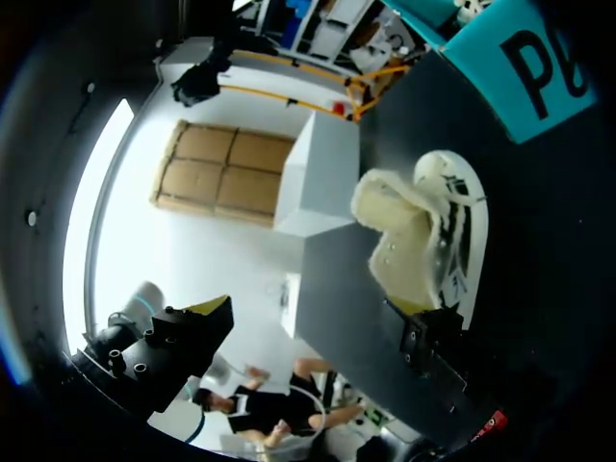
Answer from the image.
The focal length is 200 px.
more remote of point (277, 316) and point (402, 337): Point (277, 316)
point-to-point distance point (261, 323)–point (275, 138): 1.6 m
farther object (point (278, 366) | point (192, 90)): Point (278, 366)
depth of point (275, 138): 1.6 m
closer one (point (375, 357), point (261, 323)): Point (375, 357)
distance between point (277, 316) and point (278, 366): 0.5 m
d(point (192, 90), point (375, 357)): 1.7 m
